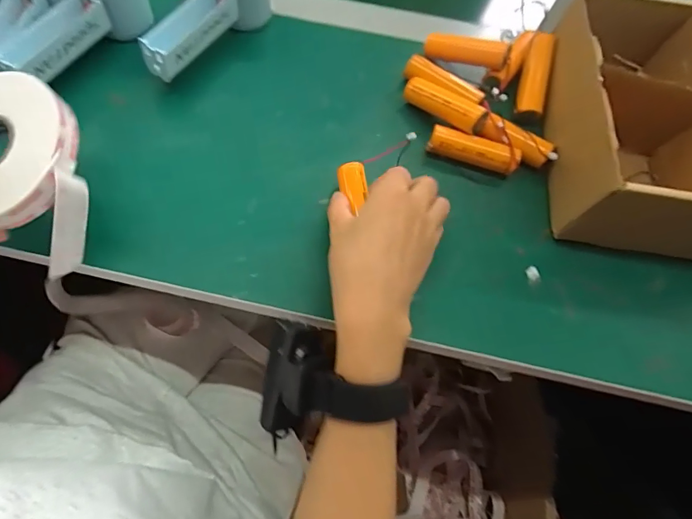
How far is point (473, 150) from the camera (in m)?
0.340
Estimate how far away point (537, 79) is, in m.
0.363
